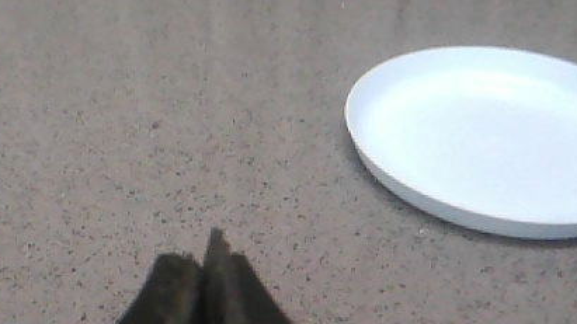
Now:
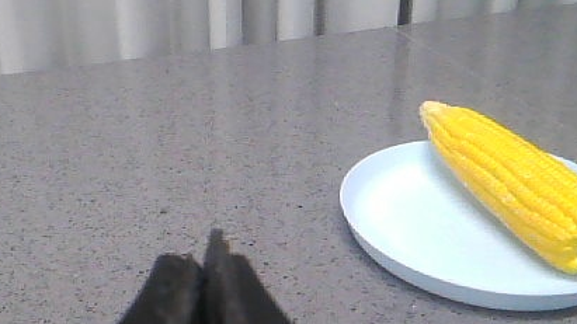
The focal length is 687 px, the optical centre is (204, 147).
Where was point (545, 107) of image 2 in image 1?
[567, 9]
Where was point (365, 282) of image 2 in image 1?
[371, 204]
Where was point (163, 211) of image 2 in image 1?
[155, 125]
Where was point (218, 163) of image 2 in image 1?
[214, 71]
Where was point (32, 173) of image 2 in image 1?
[14, 81]
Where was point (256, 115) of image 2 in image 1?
[255, 17]
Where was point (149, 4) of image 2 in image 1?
out of view
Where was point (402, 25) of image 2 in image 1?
out of view
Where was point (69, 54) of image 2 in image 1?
out of view
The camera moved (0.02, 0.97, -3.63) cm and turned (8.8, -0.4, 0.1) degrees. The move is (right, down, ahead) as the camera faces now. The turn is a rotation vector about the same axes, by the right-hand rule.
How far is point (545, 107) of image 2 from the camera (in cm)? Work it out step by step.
In image 1: (567, 9)
Lens distortion: small
Without the rotation = (567, 9) rotated by (-8.8, 0.4, -0.1) degrees = (566, 115)
Shift in x = 566 - 545 = 21 px
Pixels from centre = 566 - 204 = 362 px
Depth = (focal length * move right - pixels from centre * move ahead) / shift = (687 * 0.02 - 362 * (-3.63)) / 21 = (13.74 - (-1314.06)) / 21 = 1327.8 / 21 = 63.2 cm
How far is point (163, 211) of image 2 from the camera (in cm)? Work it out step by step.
In image 1: (155, 125)
Lens distortion: small
Without the rotation = (155, 125) rotated by (-8.8, 0.4, -0.1) degrees = (160, 231)
Shift in y = 231 - 211 = 20 px
Pixels from centre = 231 - 147 = 84 px
Depth = (focal length * move down - pixels from centre * move ahead) / shift = (687 * 0.97 - 84 * (-3.63)) / 20 = (666.39 - (-304.92)) / 20 = 971.31 / 20 = 48.6 cm
